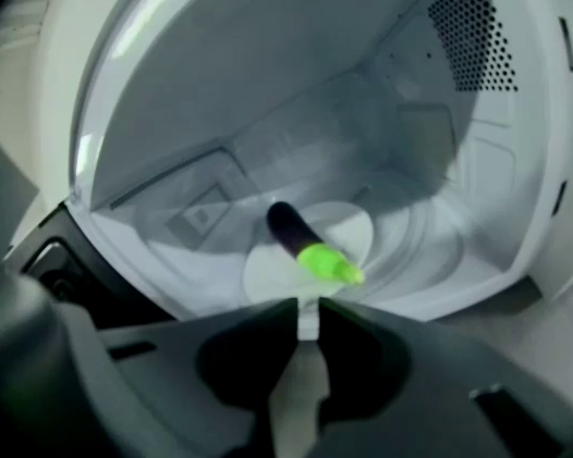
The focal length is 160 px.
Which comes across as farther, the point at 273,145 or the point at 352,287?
the point at 273,145

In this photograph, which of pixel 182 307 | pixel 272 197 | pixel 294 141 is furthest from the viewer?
pixel 272 197

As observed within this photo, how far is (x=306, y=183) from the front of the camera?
1.074 ft

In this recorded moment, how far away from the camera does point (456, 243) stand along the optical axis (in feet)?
0.302

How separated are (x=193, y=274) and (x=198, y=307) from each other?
0.042m

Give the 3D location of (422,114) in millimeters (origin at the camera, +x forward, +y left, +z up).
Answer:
(100, -122, 105)

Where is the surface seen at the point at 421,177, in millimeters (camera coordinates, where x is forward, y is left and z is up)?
(158, -166, 63)

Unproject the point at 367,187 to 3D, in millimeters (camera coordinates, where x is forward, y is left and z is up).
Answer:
(220, -120, 62)

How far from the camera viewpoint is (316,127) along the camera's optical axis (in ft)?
0.824

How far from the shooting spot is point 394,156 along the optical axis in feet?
0.721

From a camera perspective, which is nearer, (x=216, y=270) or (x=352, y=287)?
(x=352, y=287)

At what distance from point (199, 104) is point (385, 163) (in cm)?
28.9

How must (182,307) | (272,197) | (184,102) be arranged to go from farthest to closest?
(272,197)
(182,307)
(184,102)

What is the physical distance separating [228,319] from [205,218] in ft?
0.716

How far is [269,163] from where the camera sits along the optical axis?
31.6 centimetres

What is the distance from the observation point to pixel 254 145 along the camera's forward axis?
29.2 centimetres

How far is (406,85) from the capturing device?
96 mm

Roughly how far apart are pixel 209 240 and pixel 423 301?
0.865 feet

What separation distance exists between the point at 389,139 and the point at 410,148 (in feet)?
0.242

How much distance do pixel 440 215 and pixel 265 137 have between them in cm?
29.5

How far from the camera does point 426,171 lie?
139mm

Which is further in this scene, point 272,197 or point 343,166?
point 272,197

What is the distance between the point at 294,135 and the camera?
268 millimetres
